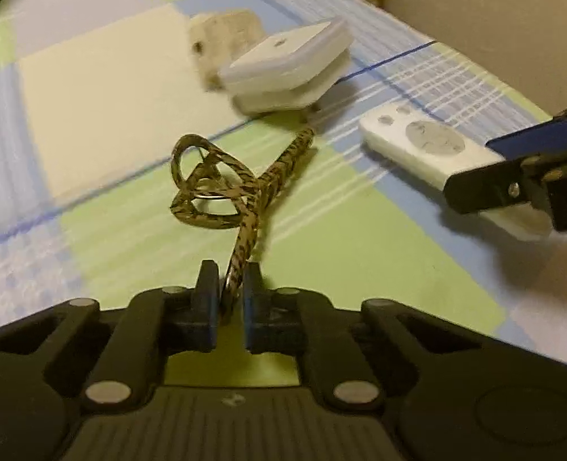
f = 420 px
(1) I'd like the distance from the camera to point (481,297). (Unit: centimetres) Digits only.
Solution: 18.4
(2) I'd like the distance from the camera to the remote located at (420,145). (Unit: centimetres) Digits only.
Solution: 20.0
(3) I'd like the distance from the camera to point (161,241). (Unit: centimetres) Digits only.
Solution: 19.4
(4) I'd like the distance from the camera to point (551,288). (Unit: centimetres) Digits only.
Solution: 18.6
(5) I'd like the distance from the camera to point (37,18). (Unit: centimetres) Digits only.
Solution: 31.1
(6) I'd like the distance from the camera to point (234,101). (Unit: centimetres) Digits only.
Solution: 25.2
